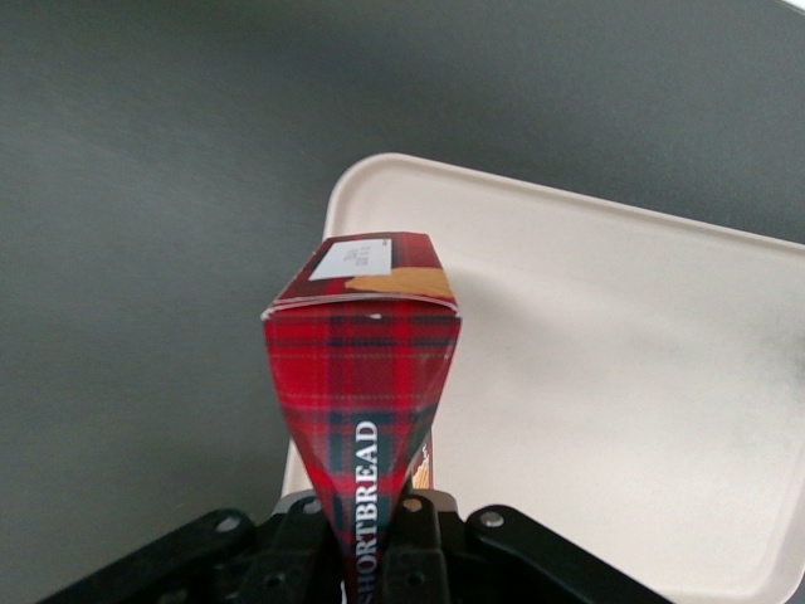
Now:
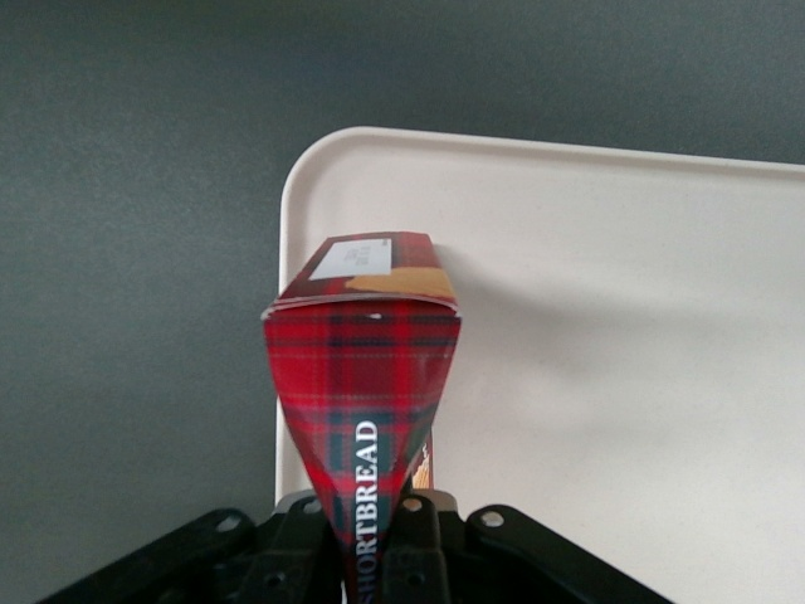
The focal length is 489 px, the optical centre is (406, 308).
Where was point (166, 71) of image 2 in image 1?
[250, 90]
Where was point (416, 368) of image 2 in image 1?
moved
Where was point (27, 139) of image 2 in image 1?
[134, 130]
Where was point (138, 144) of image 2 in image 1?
[220, 144]
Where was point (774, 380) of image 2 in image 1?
[683, 383]
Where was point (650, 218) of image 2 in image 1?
[606, 249]
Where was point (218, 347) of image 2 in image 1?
[262, 311]
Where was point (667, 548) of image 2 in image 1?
[589, 504]
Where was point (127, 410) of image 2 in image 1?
[183, 353]
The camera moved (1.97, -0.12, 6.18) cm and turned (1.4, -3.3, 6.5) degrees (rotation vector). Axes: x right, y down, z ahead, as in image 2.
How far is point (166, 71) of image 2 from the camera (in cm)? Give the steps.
Same point in image 1: (250, 90)
Lens distortion: small
Corrected for the turn = (250, 90) rotated by (-1.4, 3.3, -6.5) degrees = (260, 125)
Disparity in x = 260 - 166 = 94 px
Pixels from centre = 260 - 406 = -146 px
Depth = (focal length · move right - pixels from centre · move ahead) / disparity = (489 · 1.97 - (-146) · 6.18) / 94 = (963.33 - (-902.28)) / 94 = 1865.61 / 94 = 19.8 cm
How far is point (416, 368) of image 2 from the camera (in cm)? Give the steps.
Same point in image 1: it moved, so can't triangulate
Depth ≈ 11.2 cm
